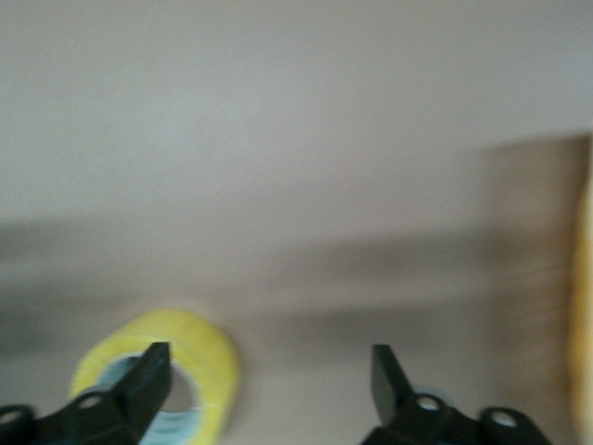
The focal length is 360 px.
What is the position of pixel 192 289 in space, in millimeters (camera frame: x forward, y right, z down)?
(299, -89, 55)

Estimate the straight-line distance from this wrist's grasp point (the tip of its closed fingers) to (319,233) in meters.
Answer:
0.138

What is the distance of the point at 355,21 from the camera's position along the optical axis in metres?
0.272

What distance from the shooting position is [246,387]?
11.97 inches

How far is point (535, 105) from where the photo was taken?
0.266m

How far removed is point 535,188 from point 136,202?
1.031ft

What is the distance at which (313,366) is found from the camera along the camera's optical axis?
0.299 meters

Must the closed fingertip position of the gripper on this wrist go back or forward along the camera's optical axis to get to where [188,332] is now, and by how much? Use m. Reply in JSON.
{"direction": "forward", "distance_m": 0.107}

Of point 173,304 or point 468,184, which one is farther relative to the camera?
point 173,304

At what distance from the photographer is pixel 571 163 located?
0.871ft

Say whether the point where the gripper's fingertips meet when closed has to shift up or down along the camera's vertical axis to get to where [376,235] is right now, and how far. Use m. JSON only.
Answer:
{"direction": "up", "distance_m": 0.051}

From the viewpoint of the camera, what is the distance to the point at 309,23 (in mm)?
274

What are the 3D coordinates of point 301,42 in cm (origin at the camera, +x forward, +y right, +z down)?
(27.6, 0.2, -14.0)

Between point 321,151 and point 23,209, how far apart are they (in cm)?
25.6

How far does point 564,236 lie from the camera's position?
10.61 inches

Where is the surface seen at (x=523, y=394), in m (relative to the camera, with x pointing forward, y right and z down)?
(0.284, 0.179, 0.136)

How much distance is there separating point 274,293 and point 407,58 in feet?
0.692

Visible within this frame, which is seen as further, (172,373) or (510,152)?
(172,373)

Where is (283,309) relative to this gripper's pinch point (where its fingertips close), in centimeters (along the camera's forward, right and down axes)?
(13.2, -0.2, 1.1)

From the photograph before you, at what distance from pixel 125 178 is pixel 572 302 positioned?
36.7 centimetres

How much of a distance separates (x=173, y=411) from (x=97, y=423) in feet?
0.758

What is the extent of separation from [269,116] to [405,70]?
110mm

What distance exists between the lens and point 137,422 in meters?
0.118

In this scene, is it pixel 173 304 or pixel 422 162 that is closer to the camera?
pixel 422 162

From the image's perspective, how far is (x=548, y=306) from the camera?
10.85 inches
